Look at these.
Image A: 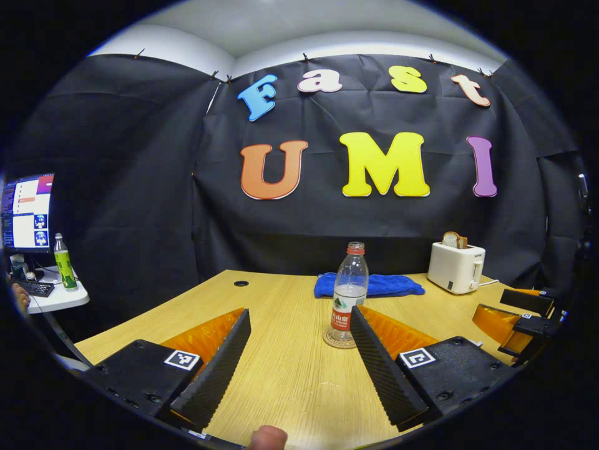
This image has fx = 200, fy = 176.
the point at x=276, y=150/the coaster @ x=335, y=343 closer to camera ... coaster @ x=335, y=343
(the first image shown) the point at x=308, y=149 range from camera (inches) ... 28
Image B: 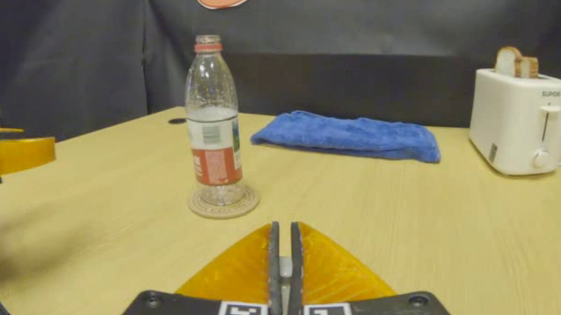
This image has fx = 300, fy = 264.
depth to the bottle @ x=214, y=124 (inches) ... 12
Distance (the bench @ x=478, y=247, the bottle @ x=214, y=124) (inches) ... 12
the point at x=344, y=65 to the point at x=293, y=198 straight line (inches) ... 17
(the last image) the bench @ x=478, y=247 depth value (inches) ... 9
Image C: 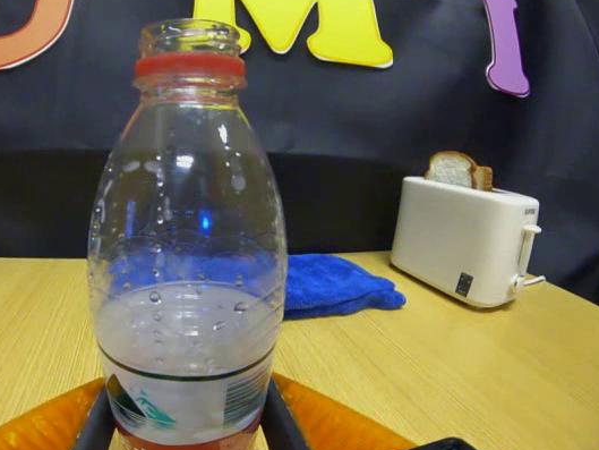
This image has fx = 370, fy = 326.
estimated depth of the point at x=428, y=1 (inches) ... 21
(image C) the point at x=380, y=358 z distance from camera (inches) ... 11
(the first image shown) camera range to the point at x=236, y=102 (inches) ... 33
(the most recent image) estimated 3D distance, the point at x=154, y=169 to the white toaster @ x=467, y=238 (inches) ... 15
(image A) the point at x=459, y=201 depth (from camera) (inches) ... 23
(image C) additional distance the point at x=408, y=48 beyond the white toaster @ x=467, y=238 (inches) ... 6
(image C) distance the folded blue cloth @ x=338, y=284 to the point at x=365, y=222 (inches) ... 9
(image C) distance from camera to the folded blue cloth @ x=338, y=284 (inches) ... 15
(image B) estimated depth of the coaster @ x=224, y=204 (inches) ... 14
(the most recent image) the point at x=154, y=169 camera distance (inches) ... 3
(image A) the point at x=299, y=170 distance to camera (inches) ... 28
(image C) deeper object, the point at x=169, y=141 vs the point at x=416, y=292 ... point at x=416, y=292
